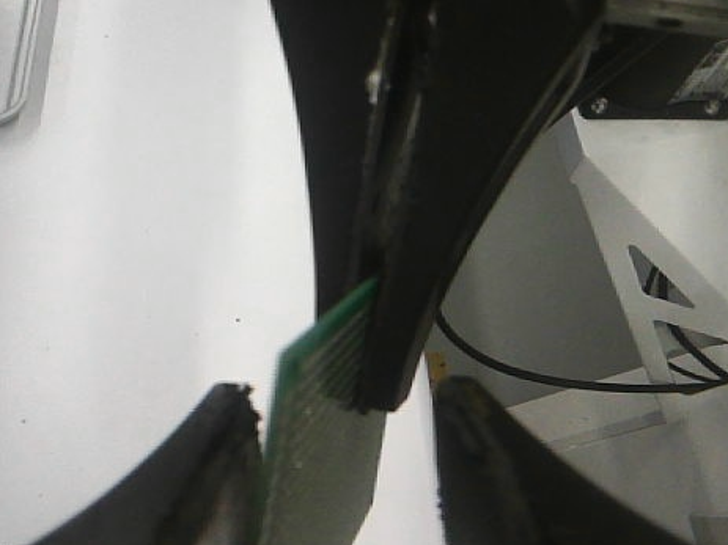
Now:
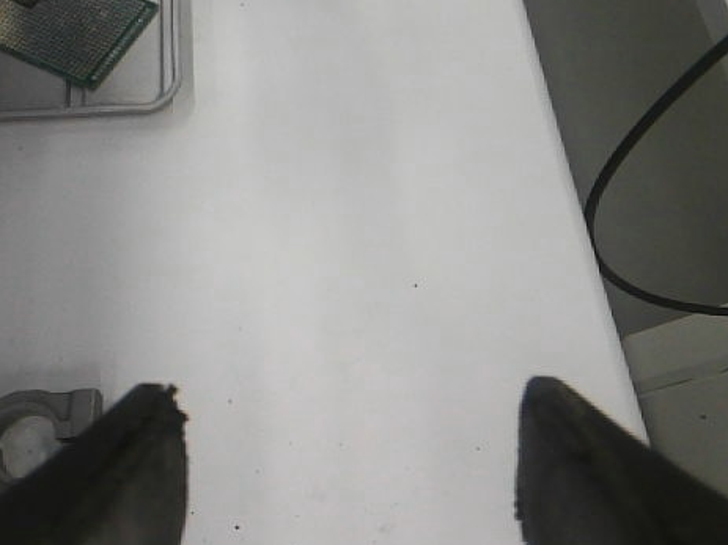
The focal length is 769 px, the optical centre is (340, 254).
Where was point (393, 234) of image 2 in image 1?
[223, 269]
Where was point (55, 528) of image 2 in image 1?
on the gripper
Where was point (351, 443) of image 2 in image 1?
hidden
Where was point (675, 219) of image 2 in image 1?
[556, 304]
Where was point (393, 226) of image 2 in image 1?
[224, 261]
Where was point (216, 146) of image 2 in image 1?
[55, 167]
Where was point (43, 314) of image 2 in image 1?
out of view
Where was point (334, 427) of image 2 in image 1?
[130, 455]
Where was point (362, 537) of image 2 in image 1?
out of view
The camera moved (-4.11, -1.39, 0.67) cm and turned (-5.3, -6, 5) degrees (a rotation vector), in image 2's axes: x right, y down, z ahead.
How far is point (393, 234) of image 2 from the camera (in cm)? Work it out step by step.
Match in image 1: (223, 269)
Lens distortion: small
With the camera's turn undone = (223, 269) rotated by (5.3, 6, -5) degrees = (303, 205)
Disparity in x = 303 - 393 = -90 px
Pixels from centre = 303 - 340 = -37 px
Depth = (focal length * move right - pixels from centre * move ahead) / disparity = (769 * (-4.11) - (-37) * 0.67) / (-90) = (-3160.59 - (-24.79)) / (-90) = -3135.8 / (-90) = 34.8 cm
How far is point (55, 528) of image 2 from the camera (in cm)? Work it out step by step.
Match in image 1: it moves with the camera, so can't triangulate
Estimated depth ≈ 7.7 cm
